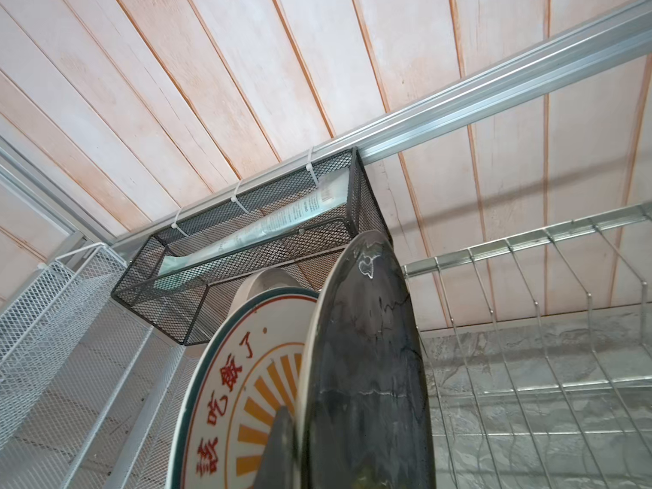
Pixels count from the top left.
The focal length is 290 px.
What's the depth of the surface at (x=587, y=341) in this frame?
The surface at (x=587, y=341) appears at a camera distance of 443 mm.

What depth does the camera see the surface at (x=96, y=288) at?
Seen from the camera, the surface at (x=96, y=288) lies at a depth of 339 mm.

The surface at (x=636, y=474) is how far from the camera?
The surface at (x=636, y=474) has a depth from the camera of 342 mm.

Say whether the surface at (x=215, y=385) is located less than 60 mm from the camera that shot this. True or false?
False.

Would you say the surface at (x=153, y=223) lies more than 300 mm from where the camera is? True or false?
True.

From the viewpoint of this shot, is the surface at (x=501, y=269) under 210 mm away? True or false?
False.

